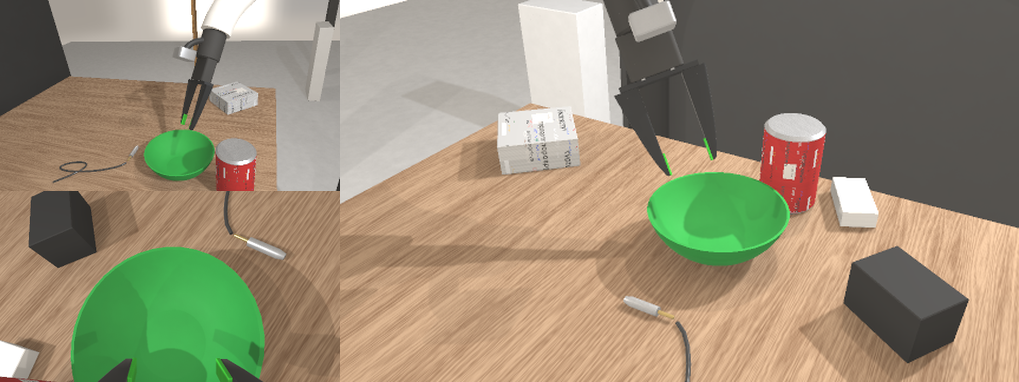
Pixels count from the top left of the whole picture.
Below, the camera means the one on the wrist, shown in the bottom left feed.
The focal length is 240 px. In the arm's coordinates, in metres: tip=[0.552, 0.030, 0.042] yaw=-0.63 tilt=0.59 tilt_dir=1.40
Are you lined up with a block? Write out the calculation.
Block: at (61, 225)
Where the gripper would land: (197, 376)
Error right in the picture ≈ -0.140 m
Error up in the picture ≈ 0.163 m
Picture right, in the arm's axes = (cos(yaw), sin(yaw)) = (cos(-0.63), sin(-0.63)) = (0.808, -0.589)
Picture up, in the arm's axes = (-sin(yaw), cos(yaw)) = (0.589, 0.808)
Move = error right * picture right + error up * picture up = -0.140 * (0.808, -0.589) + 0.163 * (0.589, 0.808) = (-0.017, 0.214) m
New position = tip + move = (0.552, 0.030) + (-0.017, 0.214) = (0.535, 0.244) m
Length of the move = sqrt((-0.017)^2 + 0.214^2) = 0.215 m
Lined up (within 0.02 m)? 0.215 >= 0.02, so no
